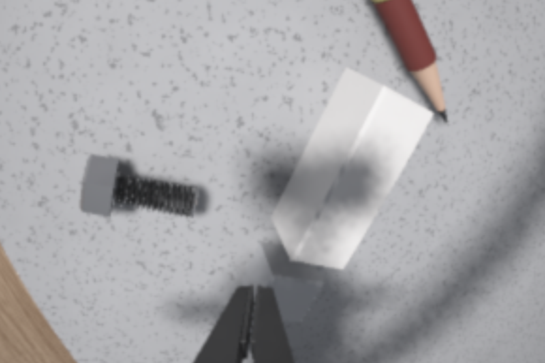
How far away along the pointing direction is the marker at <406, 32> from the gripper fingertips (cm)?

8.7 cm in the pointing direction.

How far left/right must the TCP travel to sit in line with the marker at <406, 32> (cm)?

Around 6.2 cm to the right.

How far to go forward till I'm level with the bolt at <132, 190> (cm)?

It's 5.5 cm.

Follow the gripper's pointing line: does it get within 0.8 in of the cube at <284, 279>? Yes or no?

no

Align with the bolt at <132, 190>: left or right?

It's left for the bolt at <132, 190>.

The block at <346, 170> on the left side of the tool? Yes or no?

no

